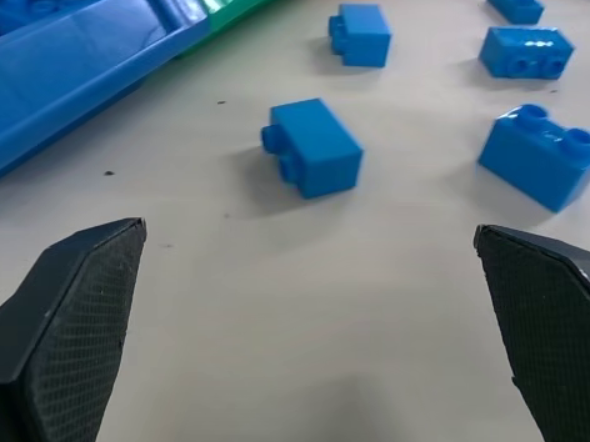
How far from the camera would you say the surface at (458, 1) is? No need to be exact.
About 28 centimeters.
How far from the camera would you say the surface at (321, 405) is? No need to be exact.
About 11 centimeters.
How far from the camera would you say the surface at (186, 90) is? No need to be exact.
About 20 centimeters.
